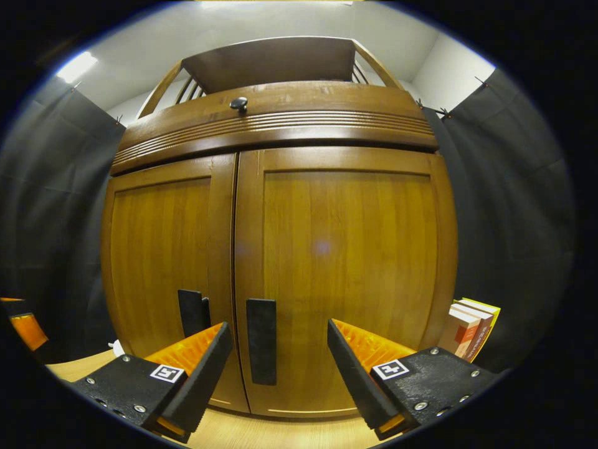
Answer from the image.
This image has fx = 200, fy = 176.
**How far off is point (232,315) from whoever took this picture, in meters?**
I'd estimate 0.201 meters.

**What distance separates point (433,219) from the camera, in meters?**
Point (433,219) sits about 0.194 meters away.

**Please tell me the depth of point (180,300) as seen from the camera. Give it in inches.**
It's 6.6 inches away.

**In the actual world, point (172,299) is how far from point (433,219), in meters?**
0.348 meters

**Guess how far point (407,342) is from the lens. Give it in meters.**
Close to 0.181 meters.

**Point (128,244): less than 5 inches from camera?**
No

